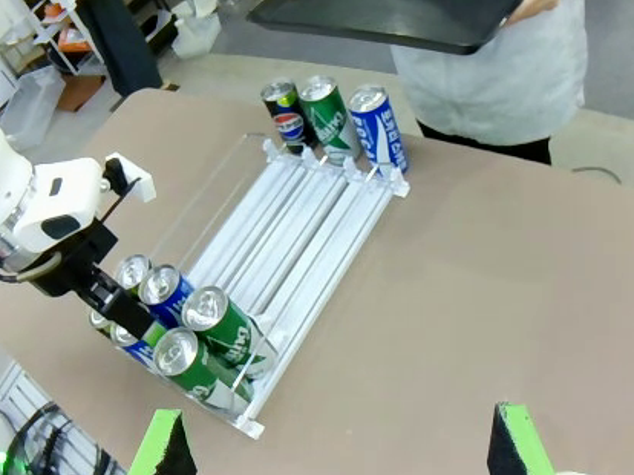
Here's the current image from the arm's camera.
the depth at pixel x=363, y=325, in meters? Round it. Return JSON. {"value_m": 0.64}
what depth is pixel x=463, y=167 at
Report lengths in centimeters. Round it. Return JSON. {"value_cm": 73}
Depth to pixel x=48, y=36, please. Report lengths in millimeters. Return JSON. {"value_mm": 3121}
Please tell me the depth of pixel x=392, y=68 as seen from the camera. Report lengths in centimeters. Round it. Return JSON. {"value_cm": 236}
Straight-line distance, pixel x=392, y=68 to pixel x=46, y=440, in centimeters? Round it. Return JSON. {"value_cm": 203}
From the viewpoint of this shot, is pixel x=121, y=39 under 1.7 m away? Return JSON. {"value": false}
